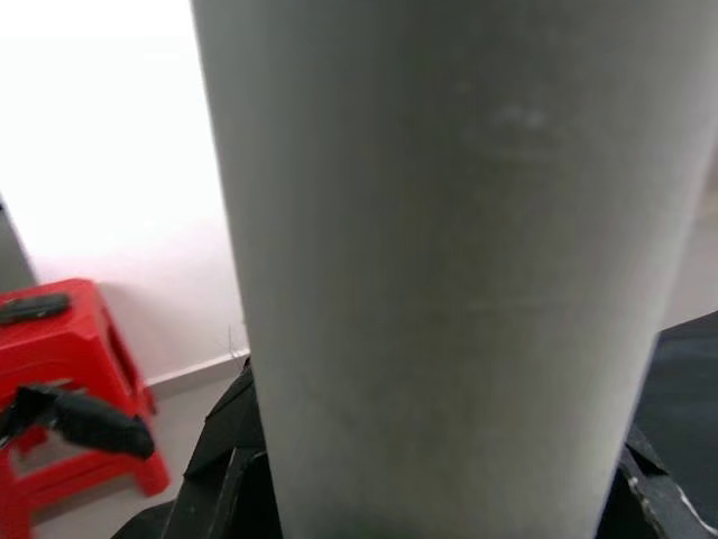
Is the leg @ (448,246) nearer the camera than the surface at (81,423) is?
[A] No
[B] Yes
B

